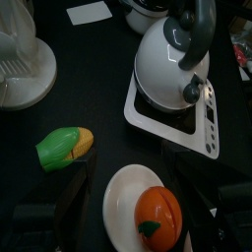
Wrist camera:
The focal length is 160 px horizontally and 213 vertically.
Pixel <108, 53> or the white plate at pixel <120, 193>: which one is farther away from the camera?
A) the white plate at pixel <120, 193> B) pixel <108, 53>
B)
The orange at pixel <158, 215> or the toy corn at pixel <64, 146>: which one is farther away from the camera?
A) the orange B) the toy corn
B)
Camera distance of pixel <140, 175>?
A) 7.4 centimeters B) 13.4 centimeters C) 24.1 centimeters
C)
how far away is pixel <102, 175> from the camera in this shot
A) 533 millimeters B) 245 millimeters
B)
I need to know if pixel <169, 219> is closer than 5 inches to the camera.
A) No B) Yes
A)
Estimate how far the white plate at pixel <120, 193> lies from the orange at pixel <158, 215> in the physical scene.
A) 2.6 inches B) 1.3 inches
A)
